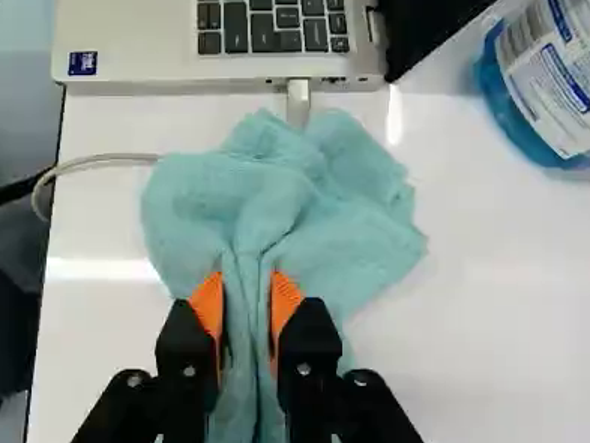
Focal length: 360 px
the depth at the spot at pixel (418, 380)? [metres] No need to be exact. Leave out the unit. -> 0.22
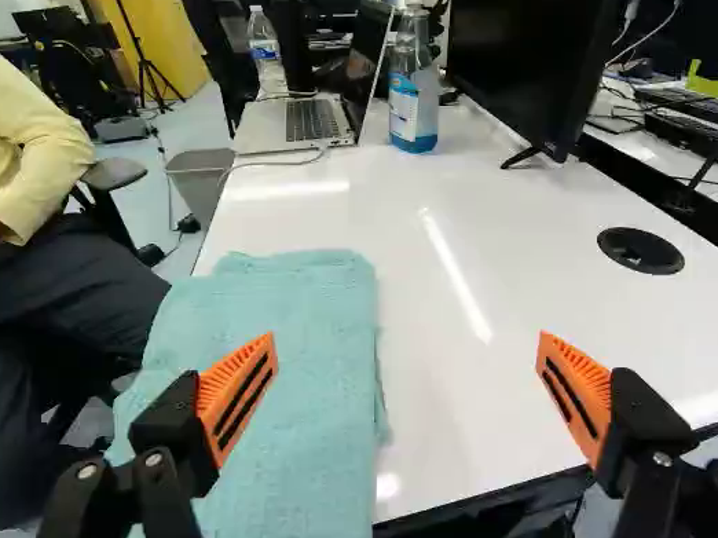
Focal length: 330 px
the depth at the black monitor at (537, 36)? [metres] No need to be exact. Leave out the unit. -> 0.45
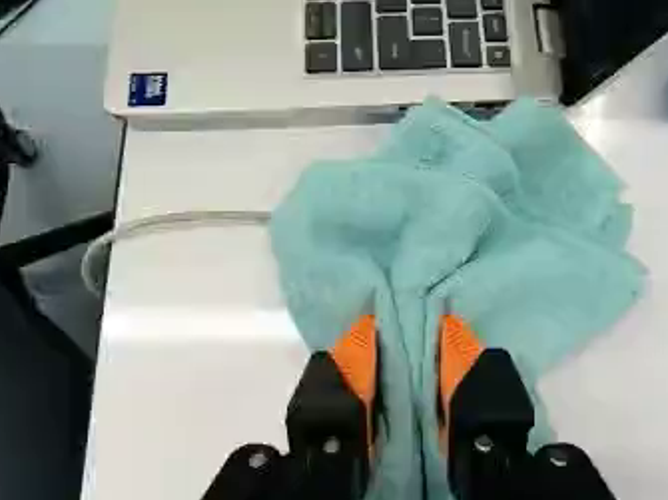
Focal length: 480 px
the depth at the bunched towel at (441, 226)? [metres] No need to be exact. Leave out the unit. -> 0.19
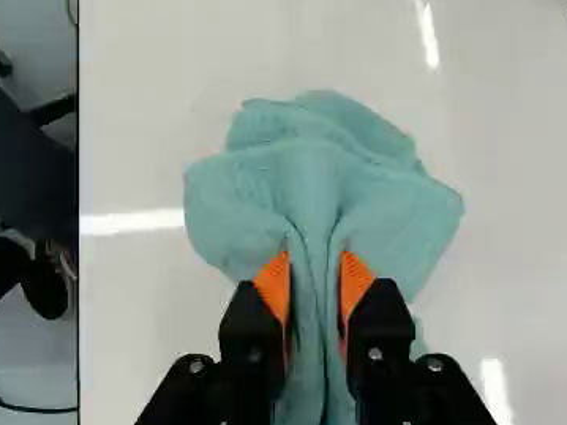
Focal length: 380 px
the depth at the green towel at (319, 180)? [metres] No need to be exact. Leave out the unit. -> 0.18
